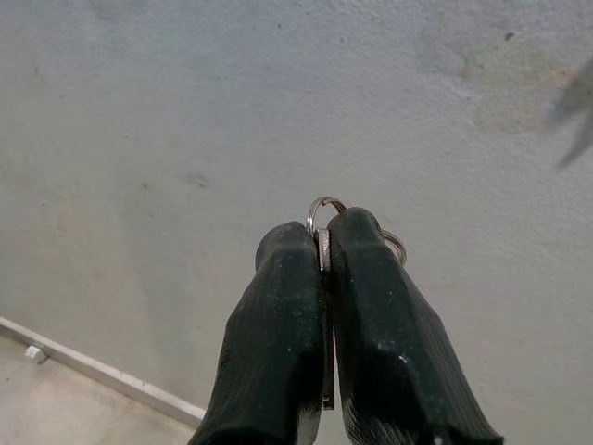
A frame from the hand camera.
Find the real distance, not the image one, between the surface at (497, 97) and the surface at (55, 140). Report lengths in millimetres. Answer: 448mm
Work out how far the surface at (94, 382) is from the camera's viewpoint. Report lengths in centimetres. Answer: 86.2cm
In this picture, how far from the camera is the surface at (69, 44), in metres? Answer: 0.338m
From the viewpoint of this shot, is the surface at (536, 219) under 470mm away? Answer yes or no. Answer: yes
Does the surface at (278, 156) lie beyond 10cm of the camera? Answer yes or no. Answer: yes
